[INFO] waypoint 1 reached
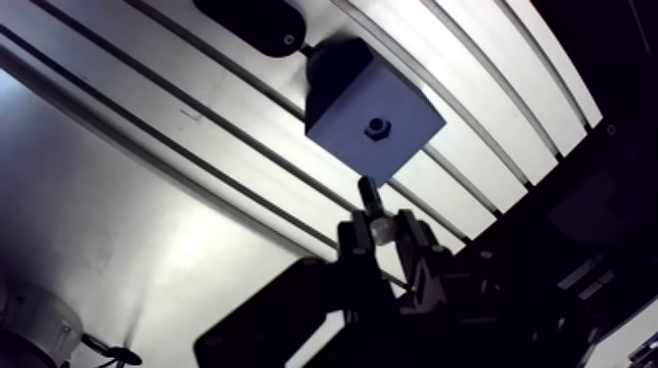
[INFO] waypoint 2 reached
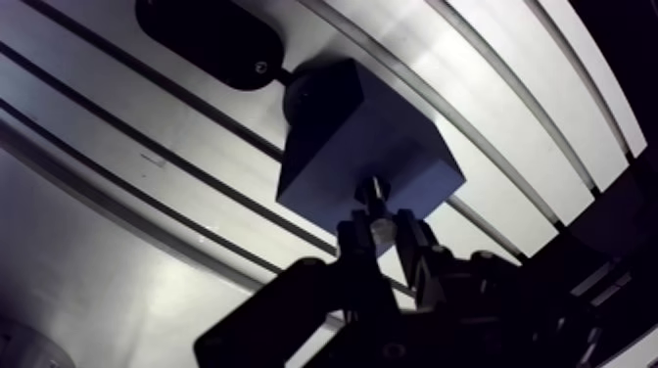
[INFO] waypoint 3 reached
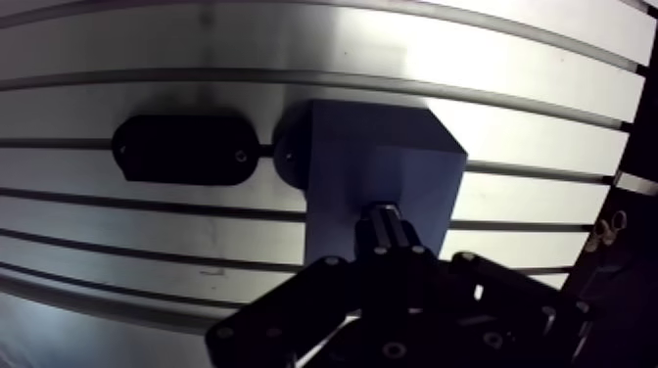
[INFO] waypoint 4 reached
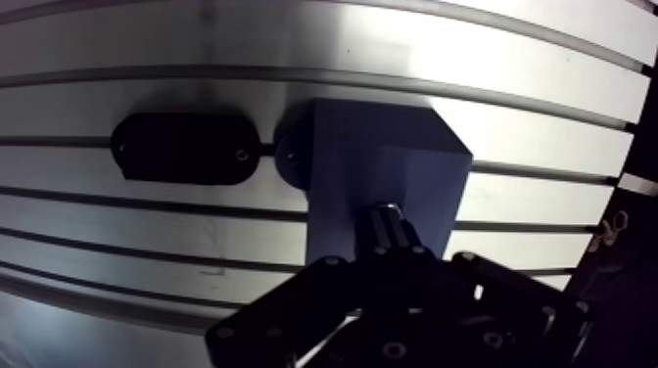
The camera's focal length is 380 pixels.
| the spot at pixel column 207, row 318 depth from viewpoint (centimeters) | 32.6 |
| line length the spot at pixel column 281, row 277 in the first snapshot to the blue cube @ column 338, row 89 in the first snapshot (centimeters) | 16.8 |
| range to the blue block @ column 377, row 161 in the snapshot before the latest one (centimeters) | 17.0 |
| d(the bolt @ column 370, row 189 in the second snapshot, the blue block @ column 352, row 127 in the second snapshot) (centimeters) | 3.4 |
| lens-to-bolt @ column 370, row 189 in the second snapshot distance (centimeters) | 18.9 |
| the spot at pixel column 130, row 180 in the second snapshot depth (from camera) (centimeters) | 27.8 |
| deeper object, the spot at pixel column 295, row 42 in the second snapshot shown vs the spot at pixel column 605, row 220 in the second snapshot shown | spot at pixel column 605, row 220 in the second snapshot shown |
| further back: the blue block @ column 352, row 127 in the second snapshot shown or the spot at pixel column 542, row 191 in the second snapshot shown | spot at pixel column 542, row 191 in the second snapshot shown |
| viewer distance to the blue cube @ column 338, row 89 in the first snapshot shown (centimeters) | 25.5 |
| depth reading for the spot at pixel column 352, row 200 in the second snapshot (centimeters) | 19.9 |
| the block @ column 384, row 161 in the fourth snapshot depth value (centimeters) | 16.4 |
